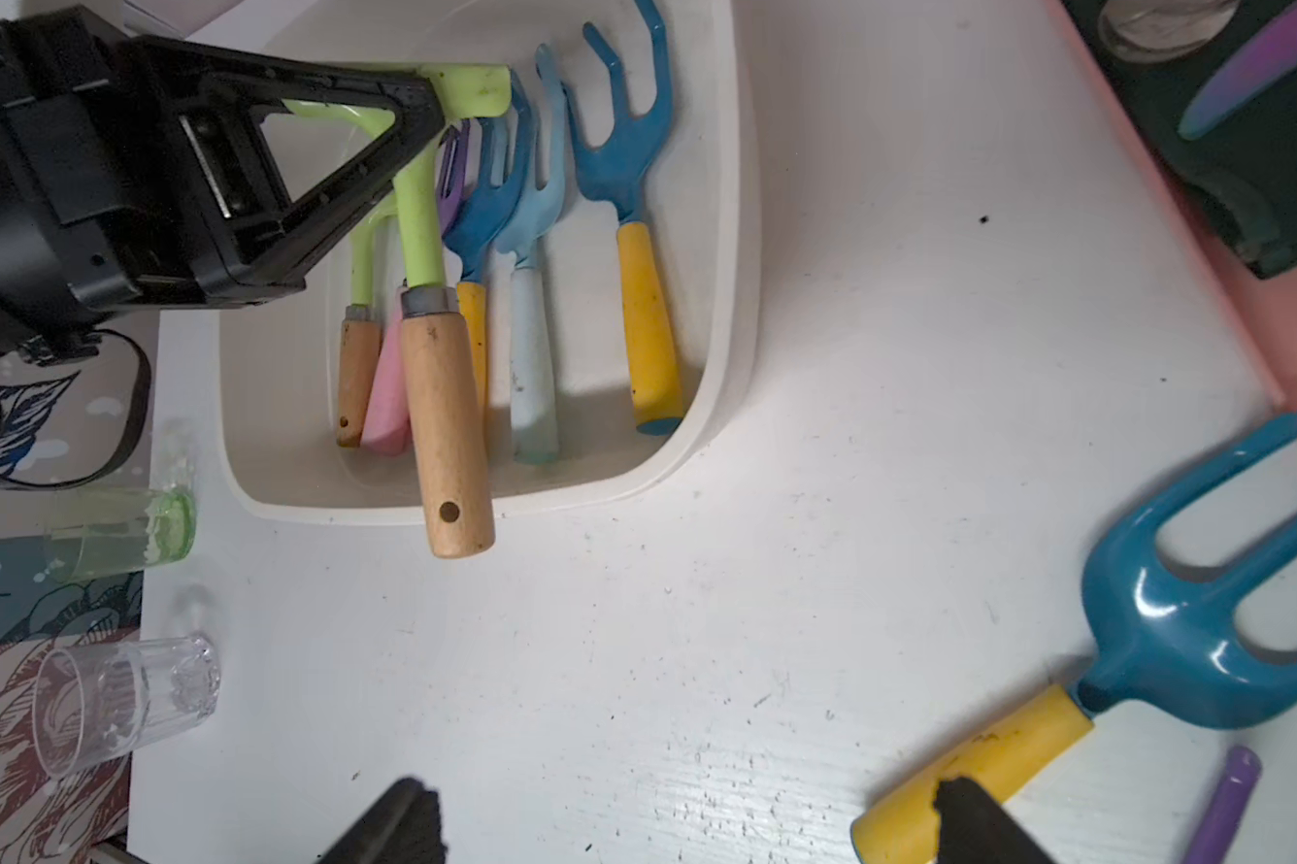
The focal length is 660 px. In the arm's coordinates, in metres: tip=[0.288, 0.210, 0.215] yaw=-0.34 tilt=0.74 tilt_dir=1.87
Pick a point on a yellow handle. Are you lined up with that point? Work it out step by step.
Yellow handle: at (648, 324)
Spot straight below the gripper: (915, 620)
Gap right in the picture ~ -0.116 m
Gap up in the picture ~ 0.127 m
Picture right, in the arm's axes = (cos(yaw), sin(yaw)) = (cos(-0.34), sin(-0.34)) = (0.943, -0.333)
Picture up, in the arm's axes = (-sin(yaw), cos(yaw)) = (0.333, 0.943)
Move = gap right * picture right + gap up * picture up = -0.116 * (0.943, -0.333) + 0.127 * (0.333, 0.943) = (-0.067, 0.158) m
New position = tip + move = (0.288, 0.210) + (-0.067, 0.158) = (0.221, 0.368) m
Distance to move = sqrt((-0.067)**2 + 0.158**2) = 0.172 m
Lined up (within 0.02 m)? 0.172 >= 0.02, so no
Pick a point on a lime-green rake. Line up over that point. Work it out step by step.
Lime-green rake: at (440, 405)
Spot straight below the gripper: (915, 620)
Gap right in the picture ~ -0.135 m
Gap up in the picture ~ 0.075 m
Picture right, in the arm's axes = (cos(yaw), sin(yaw)) = (cos(-0.34), sin(-0.34)) = (0.943, -0.333)
Picture up, in the arm's axes = (-sin(yaw), cos(yaw)) = (0.333, 0.943)
Move = gap right * picture right + gap up * picture up = -0.135 * (0.943, -0.333) + 0.075 * (0.333, 0.943) = (-0.102, 0.116) m
New position = tip + move = (0.288, 0.210) + (-0.102, 0.116) = (0.186, 0.326) m
Distance to move = sqrt((-0.102)**2 + 0.116**2) = 0.154 m
Lined up to begin with (within 0.02 m)? 0.154 >= 0.02, so no
